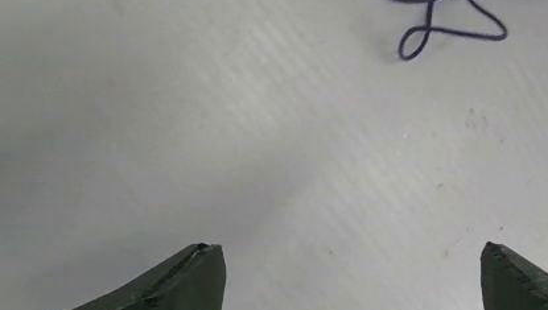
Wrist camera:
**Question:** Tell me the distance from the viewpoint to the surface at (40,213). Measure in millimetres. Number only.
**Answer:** 201

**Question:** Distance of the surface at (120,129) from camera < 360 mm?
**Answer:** Yes

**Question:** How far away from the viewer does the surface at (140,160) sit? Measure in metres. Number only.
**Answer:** 0.206

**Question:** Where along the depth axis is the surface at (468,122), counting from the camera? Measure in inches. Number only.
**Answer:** 9.1

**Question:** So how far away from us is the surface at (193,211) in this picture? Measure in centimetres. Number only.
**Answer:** 21.1

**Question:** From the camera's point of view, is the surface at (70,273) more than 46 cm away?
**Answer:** No

